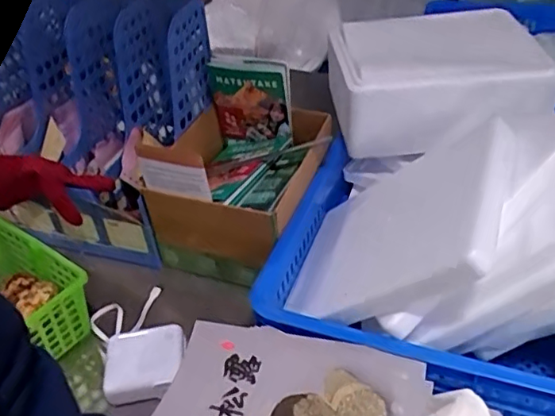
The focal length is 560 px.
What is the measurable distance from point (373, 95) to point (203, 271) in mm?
333

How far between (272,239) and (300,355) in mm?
155

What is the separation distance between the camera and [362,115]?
2.600ft

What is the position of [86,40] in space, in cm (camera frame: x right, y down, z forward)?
(-27.1, -23.7, 80.6)

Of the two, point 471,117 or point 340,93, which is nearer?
point 471,117

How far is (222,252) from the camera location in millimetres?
732

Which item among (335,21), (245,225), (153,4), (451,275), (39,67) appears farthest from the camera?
(335,21)

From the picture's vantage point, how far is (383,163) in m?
0.831

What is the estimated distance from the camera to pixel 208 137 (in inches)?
34.04

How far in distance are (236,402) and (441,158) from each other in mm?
428

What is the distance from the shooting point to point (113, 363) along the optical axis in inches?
25.70

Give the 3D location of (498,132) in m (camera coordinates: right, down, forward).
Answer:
(0.261, -0.089, 0.662)

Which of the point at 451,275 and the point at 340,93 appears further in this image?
the point at 340,93

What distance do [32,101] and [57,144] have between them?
0.130 metres

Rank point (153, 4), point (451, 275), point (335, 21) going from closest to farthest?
1. point (451, 275)
2. point (153, 4)
3. point (335, 21)

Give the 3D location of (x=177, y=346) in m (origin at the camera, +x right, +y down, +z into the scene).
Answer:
(-0.115, 0.160, 0.655)

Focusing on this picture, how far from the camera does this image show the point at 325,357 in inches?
22.45

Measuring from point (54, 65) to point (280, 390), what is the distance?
0.584 metres

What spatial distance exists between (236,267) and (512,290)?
344mm

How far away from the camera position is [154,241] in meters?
0.767

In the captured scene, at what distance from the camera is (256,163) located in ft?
2.455

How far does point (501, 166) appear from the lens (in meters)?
0.673

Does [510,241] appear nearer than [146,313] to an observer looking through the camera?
Yes
